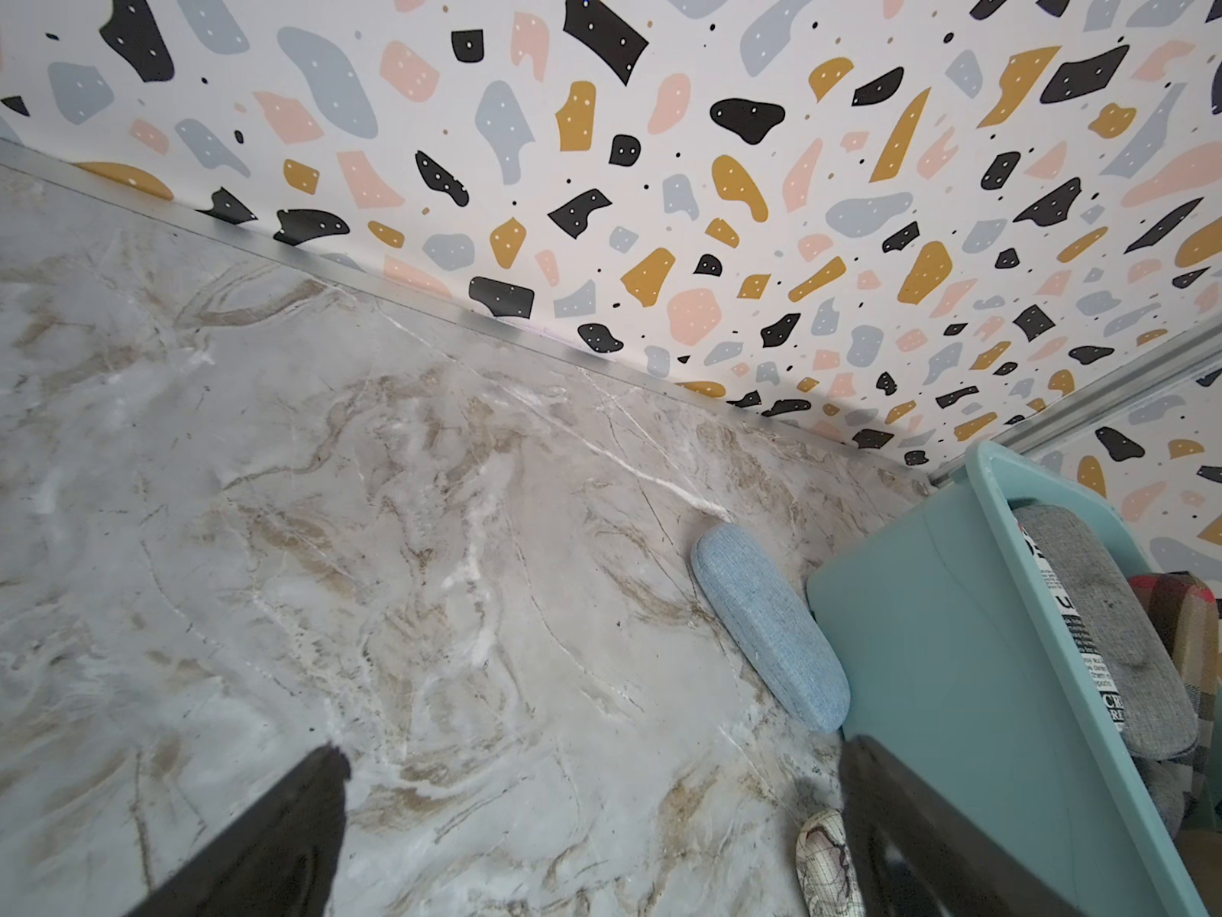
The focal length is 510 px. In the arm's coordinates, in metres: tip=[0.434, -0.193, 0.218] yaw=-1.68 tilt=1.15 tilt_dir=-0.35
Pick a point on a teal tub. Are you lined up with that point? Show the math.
Teal tub: at (937, 616)
Going straight down, the gripper lands at: (382, 829)
Offset right in the image ≈ 0.316 m
Offset up in the image ≈ 0.116 m
Image right, in the arm's axes = (cos(yaw), sin(yaw)) = (cos(-1.68), sin(-1.68)) = (-0.109, -0.994)
Image up, in the arm's axes = (-sin(yaw), cos(yaw)) = (0.994, -0.109)
Move = offset right · image right + offset up · image up = 0.316 · (-0.109, -0.994) + 0.116 · (0.994, -0.109) = (0.081, -0.327) m
Goal = tip + move = (0.434, -0.193) + (0.081, -0.327) = (0.515, -0.520) m
Length of the move = √(0.081² + (-0.327)²) = 0.337 m
Lined up (within 0.02 m)? 0.337 ≥ 0.02, so no
